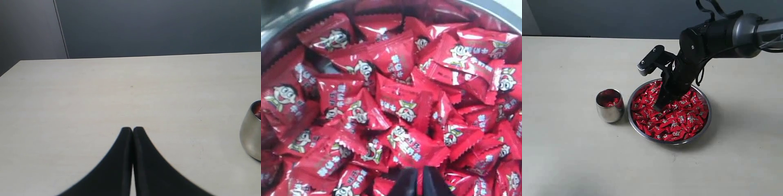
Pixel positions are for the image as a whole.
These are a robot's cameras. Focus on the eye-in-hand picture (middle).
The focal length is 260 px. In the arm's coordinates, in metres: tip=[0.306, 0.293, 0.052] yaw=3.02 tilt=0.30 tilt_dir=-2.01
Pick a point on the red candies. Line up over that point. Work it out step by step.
Red candies: pixel (407, 111)
Where the gripper would land: (414, 165)
Gap right in the image ≈ -0.004 m
Gap up in the image ≈ 0.033 m
Image right, in the arm's axes = (cos(yaw), sin(yaw)) = (cos(3.02), sin(3.02)) = (-0.993, 0.121)
Image up, in the arm's axes = (-sin(yaw), cos(yaw)) = (-0.121, -0.993)
Move = gap right * image right + gap up * image up = -0.004 * (-0.993, 0.121) + 0.033 * (-0.121, -0.993) = (0.000, -0.033) m
New position = tip + move = (0.306, 0.293) + (0.000, -0.033) = (0.306, 0.260) m
Distance to move = sqrt(0.000^2 + (-0.033)^2) = 0.033 m
Lined up before moving (within 0.02 m)? 0.033 >= 0.02, so no
